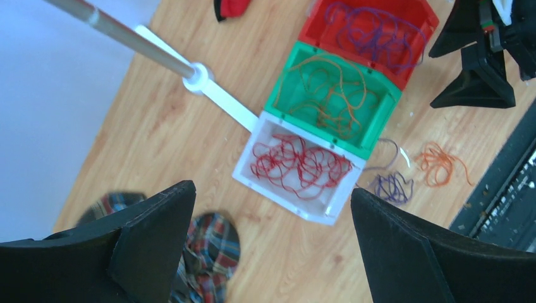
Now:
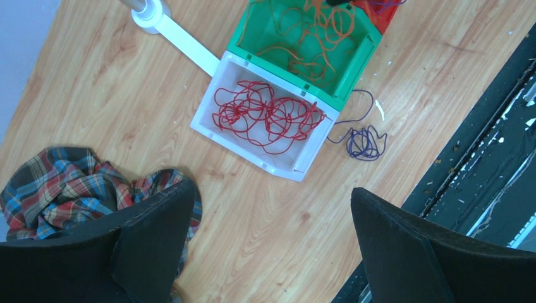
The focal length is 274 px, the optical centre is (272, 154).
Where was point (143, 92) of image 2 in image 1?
[190, 144]
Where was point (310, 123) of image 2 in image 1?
[339, 171]
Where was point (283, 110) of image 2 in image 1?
[314, 159]
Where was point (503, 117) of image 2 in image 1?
[530, 162]
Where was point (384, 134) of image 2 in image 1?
[410, 180]
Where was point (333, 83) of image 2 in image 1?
[359, 135]
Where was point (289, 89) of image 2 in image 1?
[319, 143]
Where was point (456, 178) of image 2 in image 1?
[487, 222]
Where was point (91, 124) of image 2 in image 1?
[144, 172]
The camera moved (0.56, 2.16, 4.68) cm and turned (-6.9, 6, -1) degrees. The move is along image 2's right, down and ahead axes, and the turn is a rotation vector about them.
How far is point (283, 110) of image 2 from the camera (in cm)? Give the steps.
Same point in image 1: (314, 159)
Lens distortion: small
With the camera's turn undone = (314, 159) rotated by (6.9, -6, 1) degrees = (285, 126)
Shift in y = 126 − 110 = 16 px
Pixels from centre = 126 − 154 = -28 px
Depth = (focal length × move down − pixels from centre × move ahead) / shift = (274 × 2.16 − (-28) × 4.68) / 16 = (591.84 − (-131.04)) / 16 = 722.88 / 16 = 45.2 cm
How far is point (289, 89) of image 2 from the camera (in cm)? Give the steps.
Same point in image 1: (319, 143)
Lens distortion: small
With the camera's turn undone = (319, 143) rotated by (6.9, -6, 1) degrees = (291, 111)
Shift in y = 111 − 89 = 22 px
Pixels from centre = 111 − 154 = -43 px
Depth = (focal length × move down − pixels from centre × move ahead) / shift = (274 × 2.16 − (-43) × 4.68) / 22 = (591.84 − (-201.24)) / 22 = 793.08 / 22 = 36.0 cm
